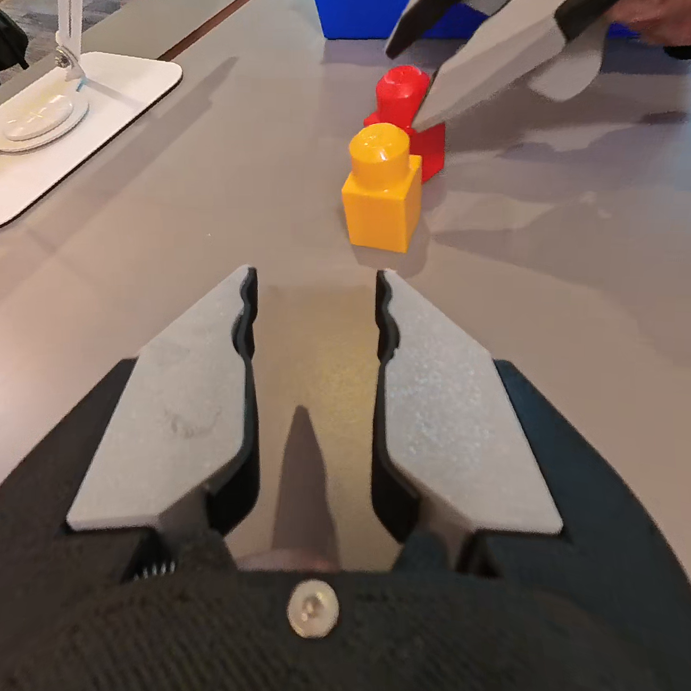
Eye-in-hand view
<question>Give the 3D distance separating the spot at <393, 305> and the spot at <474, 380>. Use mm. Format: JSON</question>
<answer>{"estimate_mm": 31}</answer>
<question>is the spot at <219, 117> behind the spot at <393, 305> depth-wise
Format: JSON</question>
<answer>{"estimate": true}</answer>
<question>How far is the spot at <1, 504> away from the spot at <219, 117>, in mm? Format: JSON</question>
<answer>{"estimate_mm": 326}</answer>
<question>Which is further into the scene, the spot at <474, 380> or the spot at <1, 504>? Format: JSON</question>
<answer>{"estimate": "spot at <474, 380>"}</answer>
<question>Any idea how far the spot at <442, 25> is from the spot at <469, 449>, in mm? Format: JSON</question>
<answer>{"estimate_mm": 359}</answer>
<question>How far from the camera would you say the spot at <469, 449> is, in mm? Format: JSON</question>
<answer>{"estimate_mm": 77}</answer>
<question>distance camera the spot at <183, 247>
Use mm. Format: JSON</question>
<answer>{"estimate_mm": 248}</answer>
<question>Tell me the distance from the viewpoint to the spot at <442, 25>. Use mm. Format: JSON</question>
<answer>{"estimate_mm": 314}</answer>
